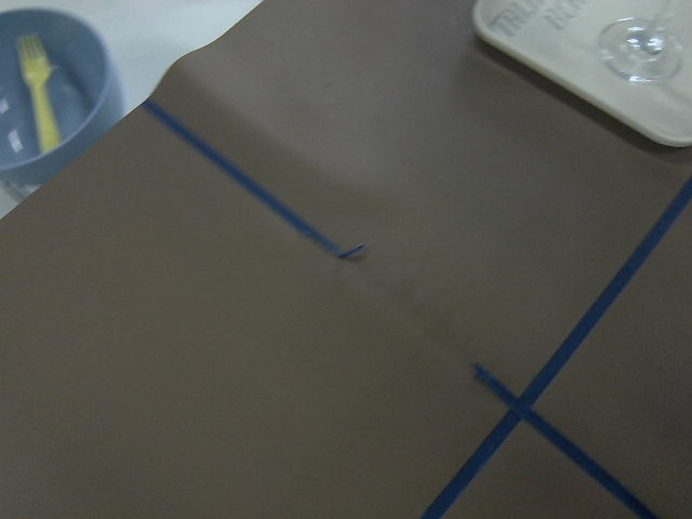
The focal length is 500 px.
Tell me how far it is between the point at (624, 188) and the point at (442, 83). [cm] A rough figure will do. 17cm
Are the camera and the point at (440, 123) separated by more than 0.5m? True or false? false
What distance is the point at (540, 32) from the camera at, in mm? 451mm
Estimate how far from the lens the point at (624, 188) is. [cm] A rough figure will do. 40cm
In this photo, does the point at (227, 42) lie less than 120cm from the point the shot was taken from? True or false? true
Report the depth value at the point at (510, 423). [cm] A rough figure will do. 34cm
